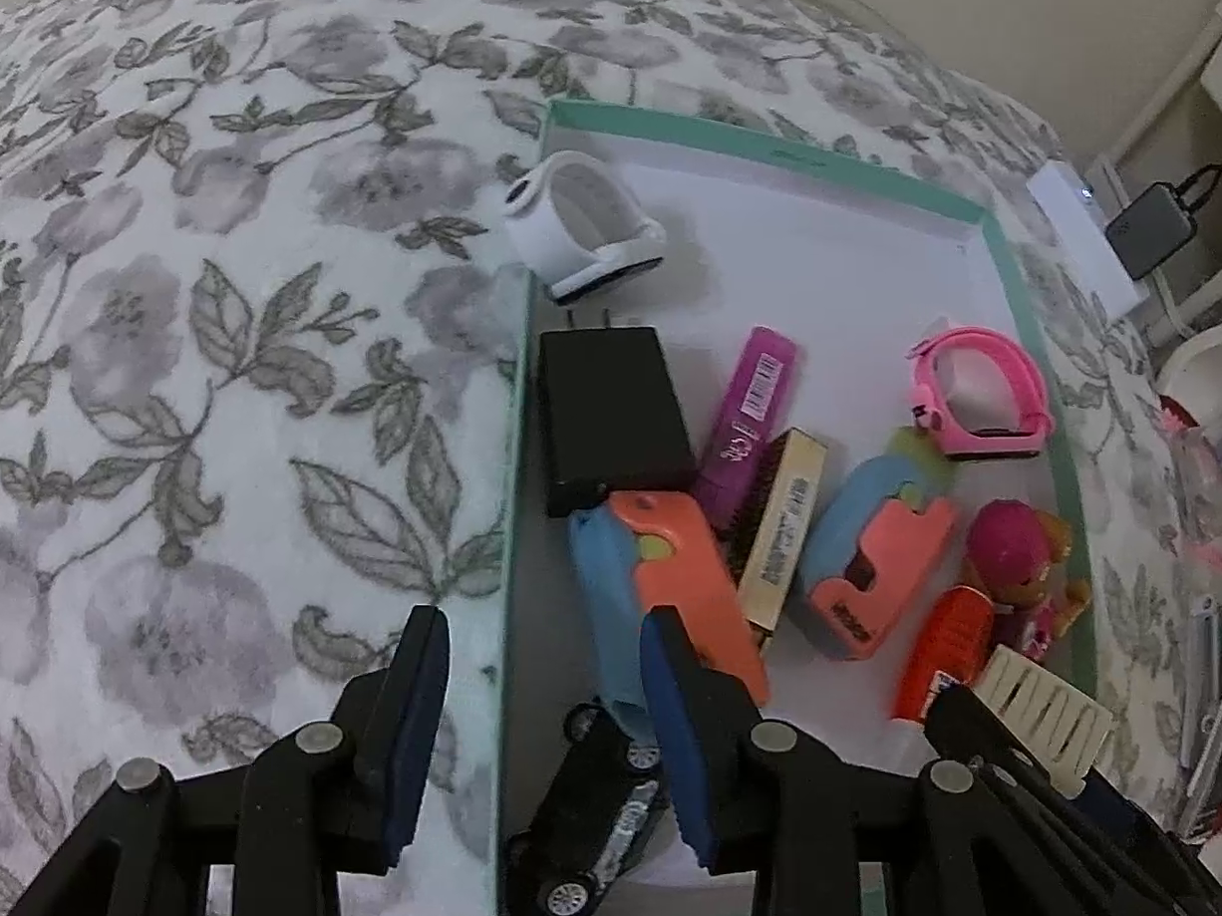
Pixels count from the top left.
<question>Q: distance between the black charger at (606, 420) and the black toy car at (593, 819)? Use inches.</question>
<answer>~4.3 in.</answer>
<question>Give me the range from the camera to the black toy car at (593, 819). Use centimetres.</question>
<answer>~13.6 cm.</answer>
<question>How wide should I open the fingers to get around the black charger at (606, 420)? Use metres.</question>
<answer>~0.042 m.</answer>
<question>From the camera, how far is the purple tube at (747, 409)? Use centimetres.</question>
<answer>~19.6 cm.</answer>
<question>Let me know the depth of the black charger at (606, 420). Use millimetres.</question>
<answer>~172 mm.</answer>
